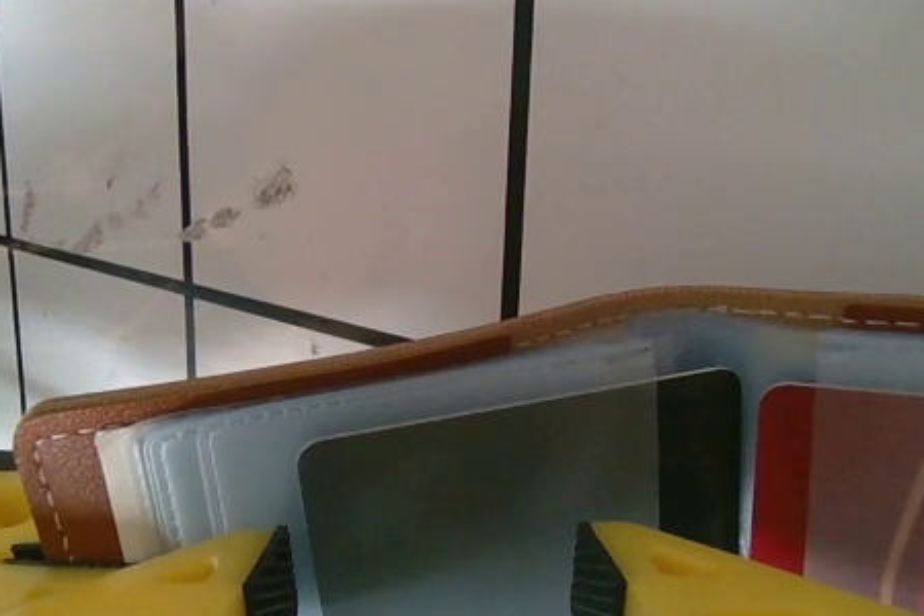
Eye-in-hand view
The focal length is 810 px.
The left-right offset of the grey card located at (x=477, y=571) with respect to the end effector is 0.2 inches to the right.
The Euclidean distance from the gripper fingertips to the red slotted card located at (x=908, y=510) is 2.5 inches.
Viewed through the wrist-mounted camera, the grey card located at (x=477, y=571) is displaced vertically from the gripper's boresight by 0.2 inches down.
